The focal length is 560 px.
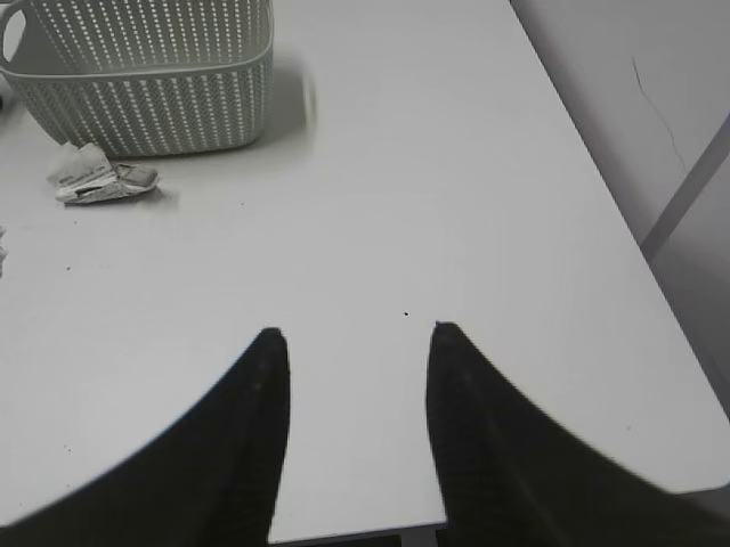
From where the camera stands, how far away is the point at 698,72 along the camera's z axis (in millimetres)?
401

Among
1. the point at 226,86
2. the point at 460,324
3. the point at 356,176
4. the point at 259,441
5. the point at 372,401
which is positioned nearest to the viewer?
the point at 259,441

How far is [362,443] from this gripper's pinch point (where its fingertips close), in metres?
0.229

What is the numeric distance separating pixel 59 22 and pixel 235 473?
0.543m

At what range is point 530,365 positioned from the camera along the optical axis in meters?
0.367

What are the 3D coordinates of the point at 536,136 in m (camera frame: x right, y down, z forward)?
(0.153, -0.105, 0.507)

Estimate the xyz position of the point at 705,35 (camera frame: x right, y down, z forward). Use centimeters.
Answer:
(23.4, -15.0, 39.1)

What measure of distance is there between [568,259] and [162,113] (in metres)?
0.328

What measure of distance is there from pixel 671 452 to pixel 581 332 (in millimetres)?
88

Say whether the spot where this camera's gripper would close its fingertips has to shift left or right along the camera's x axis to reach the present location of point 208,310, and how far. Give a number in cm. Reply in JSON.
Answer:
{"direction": "left", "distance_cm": 10.9}

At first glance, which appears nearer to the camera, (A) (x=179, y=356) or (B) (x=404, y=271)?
(A) (x=179, y=356)

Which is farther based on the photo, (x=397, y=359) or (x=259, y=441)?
(x=397, y=359)

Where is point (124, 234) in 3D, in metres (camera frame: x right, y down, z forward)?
(-0.184, -0.014, 0.426)

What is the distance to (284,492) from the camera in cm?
31.5

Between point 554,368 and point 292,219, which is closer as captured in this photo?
point 554,368

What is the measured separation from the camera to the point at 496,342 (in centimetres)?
37.6

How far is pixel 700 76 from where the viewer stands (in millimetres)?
399

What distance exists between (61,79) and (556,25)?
469mm

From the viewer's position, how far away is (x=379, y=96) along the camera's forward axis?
53.8 cm

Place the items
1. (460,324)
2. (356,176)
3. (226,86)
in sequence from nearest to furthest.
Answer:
(460,324)
(226,86)
(356,176)

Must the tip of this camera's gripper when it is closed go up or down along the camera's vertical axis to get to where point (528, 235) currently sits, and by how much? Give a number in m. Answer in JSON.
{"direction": "up", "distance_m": 0.039}

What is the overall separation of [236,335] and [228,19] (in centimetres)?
31.5

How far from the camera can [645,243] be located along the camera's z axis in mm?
462

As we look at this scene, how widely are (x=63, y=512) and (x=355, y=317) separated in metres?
0.326

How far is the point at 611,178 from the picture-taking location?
513 mm

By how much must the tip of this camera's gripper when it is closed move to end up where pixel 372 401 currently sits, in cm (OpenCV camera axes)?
(0.4, 6.8, 22.7)

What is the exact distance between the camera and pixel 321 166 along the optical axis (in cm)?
47.7
